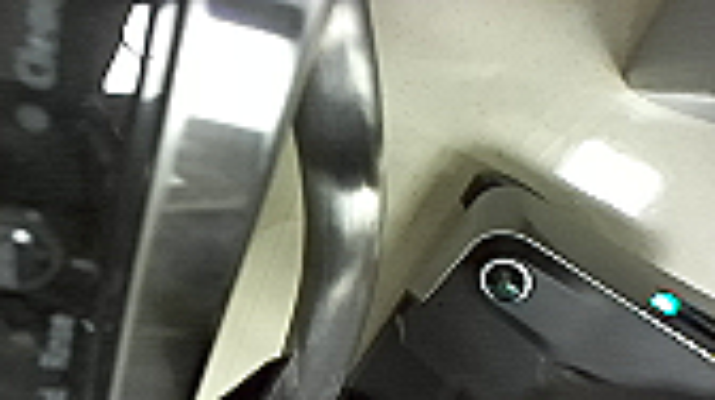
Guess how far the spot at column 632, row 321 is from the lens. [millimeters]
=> 402 mm
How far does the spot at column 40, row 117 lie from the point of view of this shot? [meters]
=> 0.104 m
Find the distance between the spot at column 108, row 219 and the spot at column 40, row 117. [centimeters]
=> 3.2 cm
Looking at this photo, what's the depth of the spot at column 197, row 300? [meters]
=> 0.133 m
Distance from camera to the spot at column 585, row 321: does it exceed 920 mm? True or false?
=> False
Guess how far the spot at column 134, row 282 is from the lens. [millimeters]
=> 123 mm
